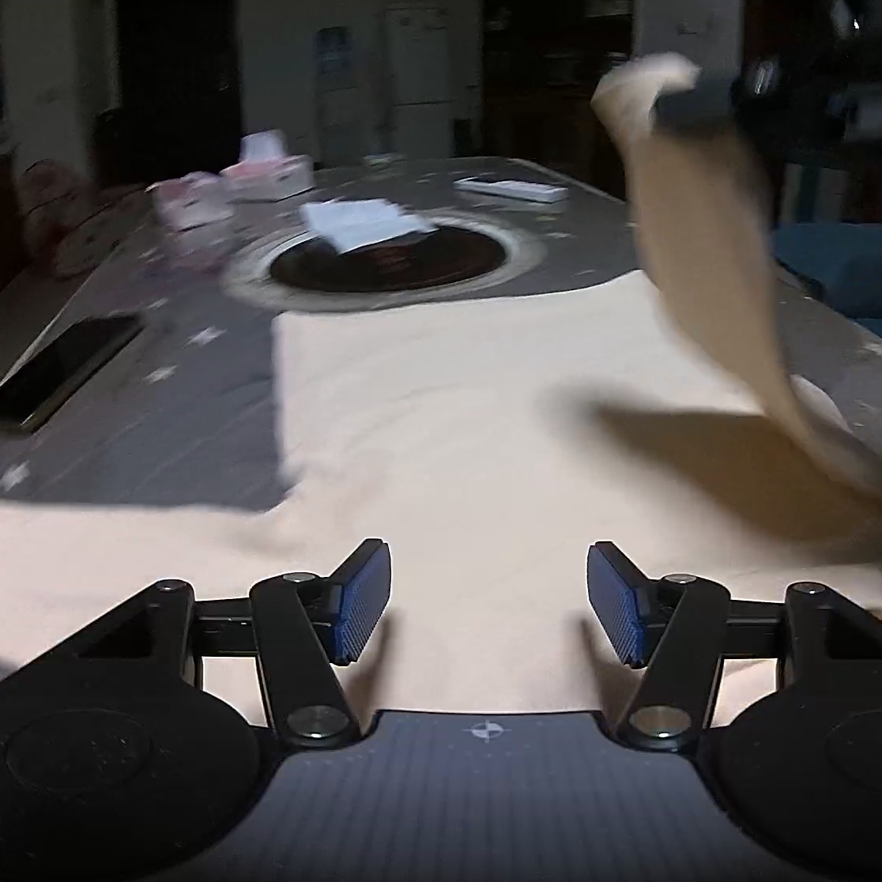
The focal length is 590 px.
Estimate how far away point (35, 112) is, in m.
2.684
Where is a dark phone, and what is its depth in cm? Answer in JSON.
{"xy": [35, 391], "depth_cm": 31.8}
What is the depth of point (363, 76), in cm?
417.7
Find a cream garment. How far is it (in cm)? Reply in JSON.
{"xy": [492, 438], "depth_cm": 28.1}
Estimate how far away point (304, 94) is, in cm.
411.1
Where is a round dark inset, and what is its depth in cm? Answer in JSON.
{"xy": [448, 255], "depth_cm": 56.2}
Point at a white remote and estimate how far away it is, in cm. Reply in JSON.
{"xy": [501, 188], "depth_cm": 77.3}
